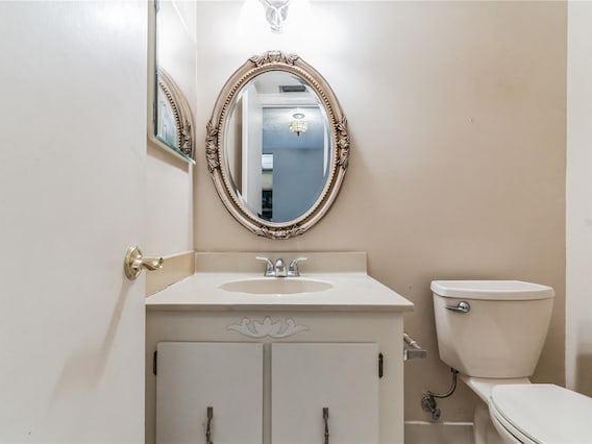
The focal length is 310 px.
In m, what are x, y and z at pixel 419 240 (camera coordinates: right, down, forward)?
(0.54, 0.08, 1.39)

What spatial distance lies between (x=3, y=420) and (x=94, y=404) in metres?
0.16

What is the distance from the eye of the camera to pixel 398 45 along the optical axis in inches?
54.8

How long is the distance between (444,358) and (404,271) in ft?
1.18

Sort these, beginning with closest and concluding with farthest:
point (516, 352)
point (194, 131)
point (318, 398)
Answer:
point (318, 398) → point (516, 352) → point (194, 131)

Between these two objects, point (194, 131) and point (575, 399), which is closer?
point (575, 399)

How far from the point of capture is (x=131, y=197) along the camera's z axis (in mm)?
556

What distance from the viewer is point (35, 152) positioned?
1.12 ft

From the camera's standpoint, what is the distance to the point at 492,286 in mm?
1274

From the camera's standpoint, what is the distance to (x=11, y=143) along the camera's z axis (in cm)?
31

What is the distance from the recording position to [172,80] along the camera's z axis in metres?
1.07

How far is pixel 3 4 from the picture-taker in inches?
11.7

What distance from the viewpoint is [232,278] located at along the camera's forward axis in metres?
1.26

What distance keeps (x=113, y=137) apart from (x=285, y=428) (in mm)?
802

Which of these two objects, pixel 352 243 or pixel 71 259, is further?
pixel 352 243

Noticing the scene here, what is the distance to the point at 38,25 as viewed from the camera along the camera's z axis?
13.3 inches

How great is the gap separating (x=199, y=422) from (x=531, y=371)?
117 centimetres

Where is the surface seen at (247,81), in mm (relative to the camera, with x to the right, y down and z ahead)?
(-213, -614, 1369)

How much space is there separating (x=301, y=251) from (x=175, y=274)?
531 mm

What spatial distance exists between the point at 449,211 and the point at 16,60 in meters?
1.44

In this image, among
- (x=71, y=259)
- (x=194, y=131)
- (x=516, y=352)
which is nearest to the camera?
(x=71, y=259)

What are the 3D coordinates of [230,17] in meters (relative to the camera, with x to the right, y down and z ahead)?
(-0.29, -0.91, 1.38)

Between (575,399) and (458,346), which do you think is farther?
(458,346)
